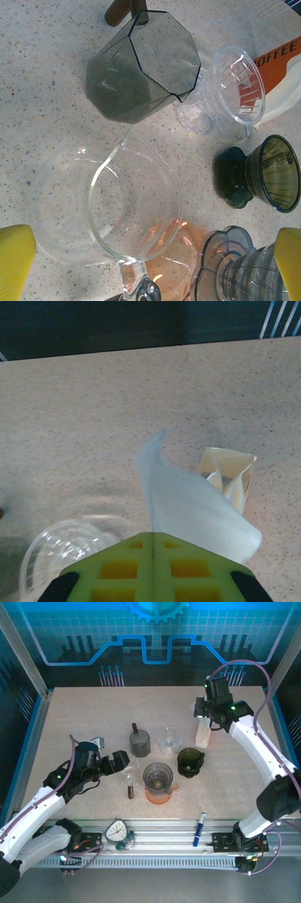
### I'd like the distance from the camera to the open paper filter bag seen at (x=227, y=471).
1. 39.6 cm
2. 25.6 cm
2.

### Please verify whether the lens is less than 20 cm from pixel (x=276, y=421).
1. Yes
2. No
2.

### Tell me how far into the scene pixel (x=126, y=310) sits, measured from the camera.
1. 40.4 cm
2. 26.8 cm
1.

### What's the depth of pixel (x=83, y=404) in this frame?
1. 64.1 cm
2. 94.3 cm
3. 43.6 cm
3.

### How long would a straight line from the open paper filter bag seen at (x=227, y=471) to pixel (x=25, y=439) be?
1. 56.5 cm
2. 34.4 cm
2.

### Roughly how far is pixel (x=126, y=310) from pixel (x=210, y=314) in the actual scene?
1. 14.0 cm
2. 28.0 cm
1.

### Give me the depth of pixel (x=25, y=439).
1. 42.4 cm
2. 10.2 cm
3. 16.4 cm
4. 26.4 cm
1.

